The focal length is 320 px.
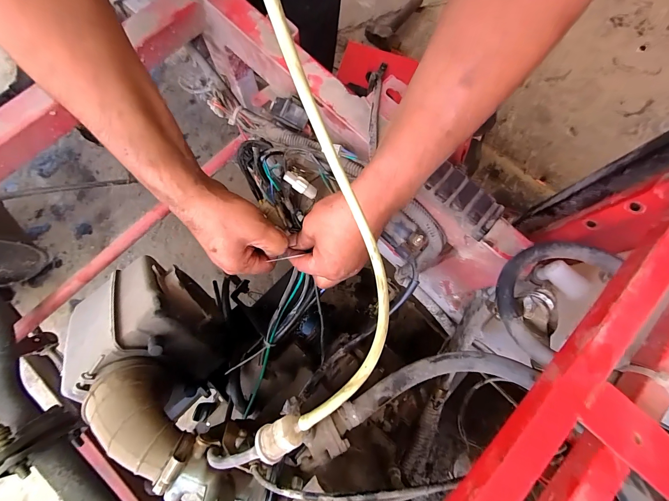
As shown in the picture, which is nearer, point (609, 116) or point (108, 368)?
point (108, 368)

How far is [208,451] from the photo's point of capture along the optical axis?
0.278 m

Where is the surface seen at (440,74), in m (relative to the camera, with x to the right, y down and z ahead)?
(0.079, -0.131, 0.237)

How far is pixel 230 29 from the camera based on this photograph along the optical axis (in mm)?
409

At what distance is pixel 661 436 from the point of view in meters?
0.183

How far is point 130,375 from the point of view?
311 mm

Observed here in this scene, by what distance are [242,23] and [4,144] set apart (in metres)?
0.313

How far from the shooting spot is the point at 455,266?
44.4 cm

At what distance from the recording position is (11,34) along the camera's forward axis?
221 mm

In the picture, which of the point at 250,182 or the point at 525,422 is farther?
the point at 250,182

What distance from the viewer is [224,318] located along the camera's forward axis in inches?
19.11

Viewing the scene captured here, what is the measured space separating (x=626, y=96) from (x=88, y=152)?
1690 mm

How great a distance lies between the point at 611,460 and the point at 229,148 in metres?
0.542

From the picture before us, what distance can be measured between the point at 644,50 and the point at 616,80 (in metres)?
0.128

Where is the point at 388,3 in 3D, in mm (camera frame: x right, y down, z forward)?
(190, -877, 1123)

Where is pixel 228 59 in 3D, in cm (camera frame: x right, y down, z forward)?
(-16.5, -29.8, 49.5)

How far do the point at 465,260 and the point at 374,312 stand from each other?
1.504 ft

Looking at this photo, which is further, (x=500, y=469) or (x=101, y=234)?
(x=101, y=234)

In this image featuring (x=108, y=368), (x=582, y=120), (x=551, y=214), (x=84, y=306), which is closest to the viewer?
(x=108, y=368)

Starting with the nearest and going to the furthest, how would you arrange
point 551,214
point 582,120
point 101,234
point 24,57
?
1. point 24,57
2. point 551,214
3. point 101,234
4. point 582,120

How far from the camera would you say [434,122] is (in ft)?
0.823

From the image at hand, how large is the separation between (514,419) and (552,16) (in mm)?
254

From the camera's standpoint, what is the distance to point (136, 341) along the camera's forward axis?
12.94 inches
